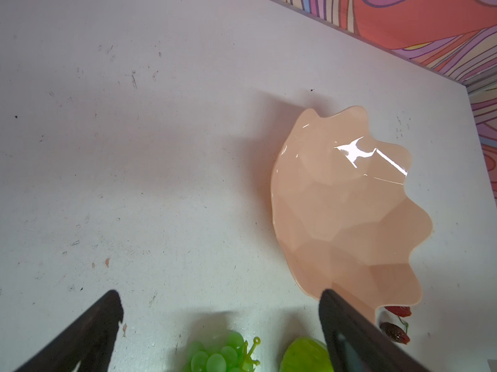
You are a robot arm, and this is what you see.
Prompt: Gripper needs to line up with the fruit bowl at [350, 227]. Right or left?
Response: right

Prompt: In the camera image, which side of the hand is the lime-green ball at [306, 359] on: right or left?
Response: right

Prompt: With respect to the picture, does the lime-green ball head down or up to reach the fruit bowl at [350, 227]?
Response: up

